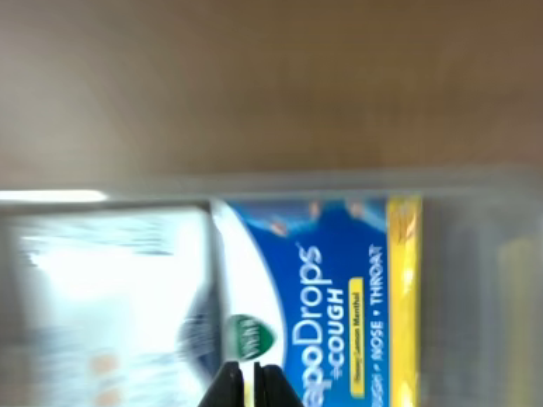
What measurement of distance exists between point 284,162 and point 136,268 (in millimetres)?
84

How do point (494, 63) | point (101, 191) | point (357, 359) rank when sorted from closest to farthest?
point (357, 359)
point (494, 63)
point (101, 191)

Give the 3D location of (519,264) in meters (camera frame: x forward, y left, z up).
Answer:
(0.209, -0.114, -0.028)

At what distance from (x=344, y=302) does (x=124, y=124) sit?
0.138 metres

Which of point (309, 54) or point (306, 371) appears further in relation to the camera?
point (309, 54)

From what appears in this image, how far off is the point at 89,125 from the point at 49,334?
0.104m

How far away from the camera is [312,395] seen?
0.183 meters

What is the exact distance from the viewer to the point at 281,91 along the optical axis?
21.8 centimetres

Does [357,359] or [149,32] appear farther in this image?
[149,32]

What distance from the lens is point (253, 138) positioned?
0.221m

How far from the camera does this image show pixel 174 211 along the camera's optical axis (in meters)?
0.185

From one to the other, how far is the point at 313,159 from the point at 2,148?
0.539ft

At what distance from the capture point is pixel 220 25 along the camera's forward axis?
22.0 centimetres

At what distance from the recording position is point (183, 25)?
22.2 cm

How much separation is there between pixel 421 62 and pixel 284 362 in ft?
0.478

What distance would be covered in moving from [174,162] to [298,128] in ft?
0.207

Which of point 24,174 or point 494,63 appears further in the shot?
point 24,174

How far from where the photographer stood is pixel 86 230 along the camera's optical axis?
18.9 cm

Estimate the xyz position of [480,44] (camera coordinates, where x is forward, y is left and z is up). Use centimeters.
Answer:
(20.6, -9.3, 7.1)

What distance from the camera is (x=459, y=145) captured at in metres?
0.210

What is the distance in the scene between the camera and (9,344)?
24.4cm

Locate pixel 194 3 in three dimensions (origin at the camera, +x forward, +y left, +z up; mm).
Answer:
(221, 37, 97)

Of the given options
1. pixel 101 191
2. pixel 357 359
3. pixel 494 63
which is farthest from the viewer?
pixel 101 191
